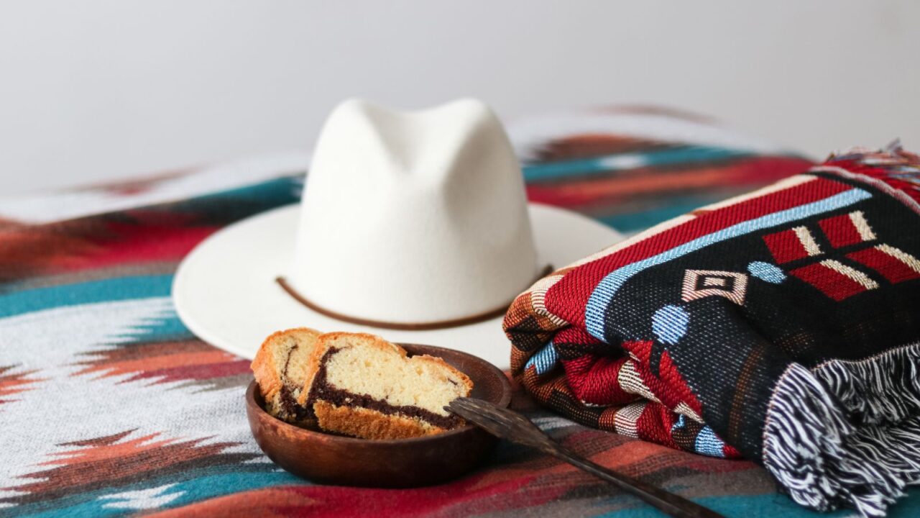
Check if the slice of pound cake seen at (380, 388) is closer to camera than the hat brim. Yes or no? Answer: yes
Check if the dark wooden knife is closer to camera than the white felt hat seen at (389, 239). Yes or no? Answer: yes
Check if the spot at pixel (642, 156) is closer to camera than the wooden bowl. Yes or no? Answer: no
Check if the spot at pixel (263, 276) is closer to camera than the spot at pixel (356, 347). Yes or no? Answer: no
